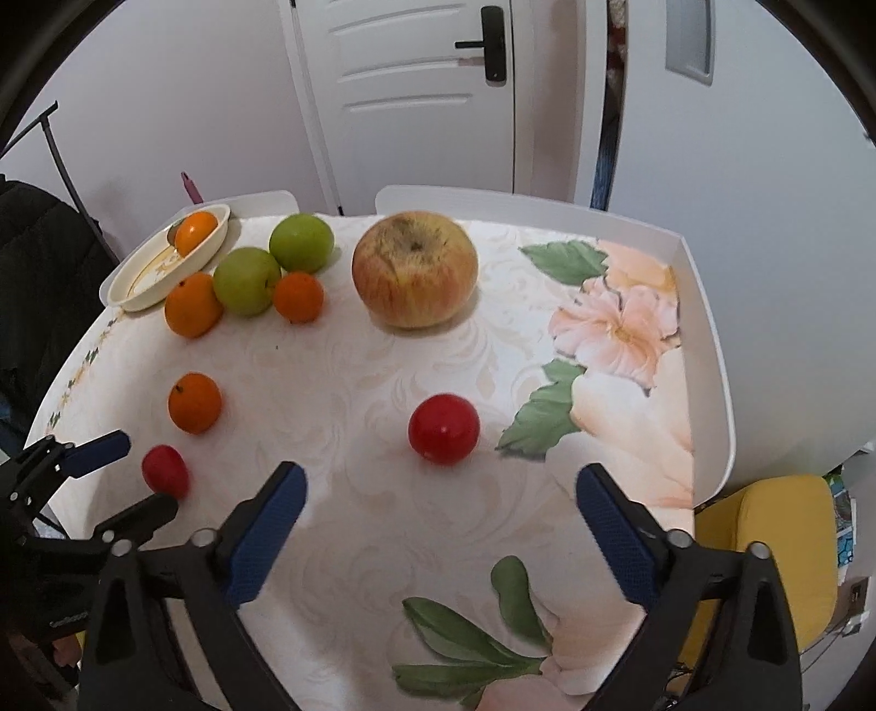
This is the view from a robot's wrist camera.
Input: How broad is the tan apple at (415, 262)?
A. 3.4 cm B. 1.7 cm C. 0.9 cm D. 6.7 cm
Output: D
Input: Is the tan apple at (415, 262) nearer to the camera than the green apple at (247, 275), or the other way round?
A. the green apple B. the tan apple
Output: B
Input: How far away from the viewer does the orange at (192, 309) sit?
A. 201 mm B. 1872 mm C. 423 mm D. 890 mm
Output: A
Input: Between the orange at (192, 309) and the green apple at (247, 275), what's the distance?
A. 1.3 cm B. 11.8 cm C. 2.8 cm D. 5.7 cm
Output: D
